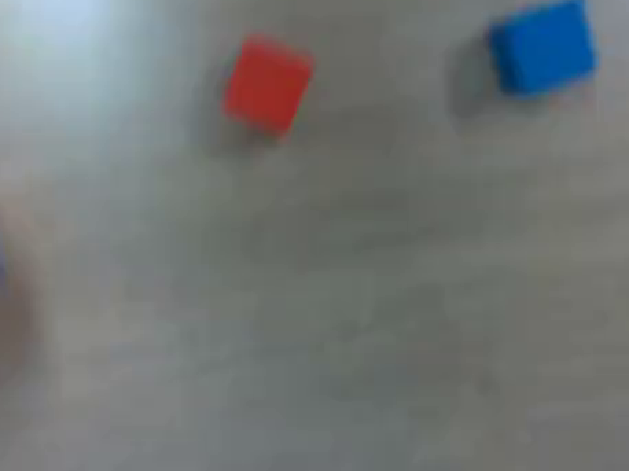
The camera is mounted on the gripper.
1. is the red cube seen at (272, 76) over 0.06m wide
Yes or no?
no
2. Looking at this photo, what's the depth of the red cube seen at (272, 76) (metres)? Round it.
0.29
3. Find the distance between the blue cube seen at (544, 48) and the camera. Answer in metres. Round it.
0.28
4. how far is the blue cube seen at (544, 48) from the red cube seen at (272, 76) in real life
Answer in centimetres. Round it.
9
